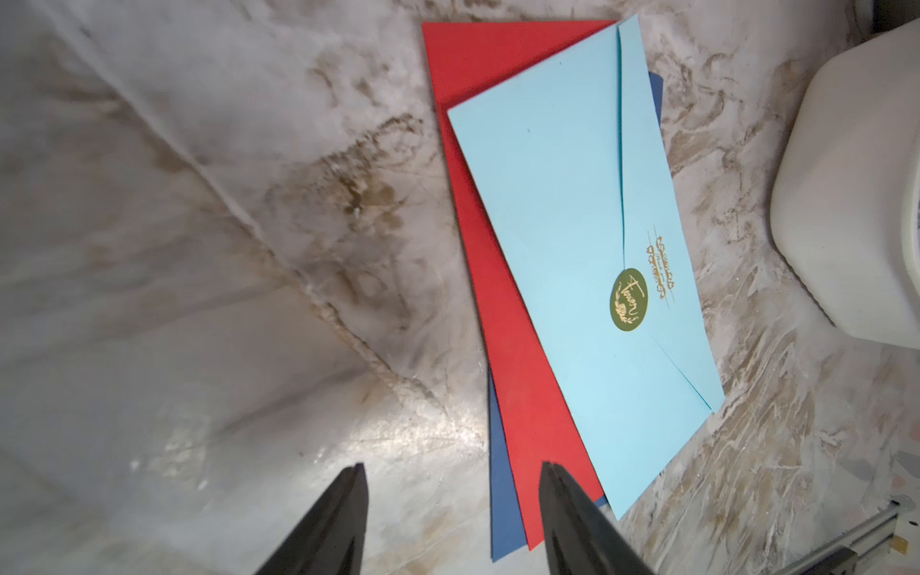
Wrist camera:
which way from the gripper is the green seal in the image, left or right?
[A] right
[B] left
A
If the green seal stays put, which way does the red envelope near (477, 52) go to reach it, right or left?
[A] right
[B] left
A
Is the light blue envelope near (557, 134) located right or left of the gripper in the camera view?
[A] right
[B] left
A
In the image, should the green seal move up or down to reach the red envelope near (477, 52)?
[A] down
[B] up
B
